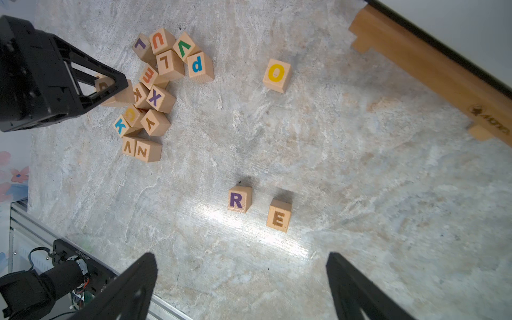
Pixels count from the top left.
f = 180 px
- If this photo were rotated 90 degrees counterclockwise, would the light-wood letter block seen at (155, 122) be below or above the wooden block seen at (278, 74)?
- below
- From the point of view of a person staring straight into this camera, is the wooden stand seen at (383, 40) toward their left or right?
- left
- Would light from a torch held at the light-wood letter block seen at (155, 122) have to travel right or left across the picture to reach the wooden block seen at (278, 74)?
- right
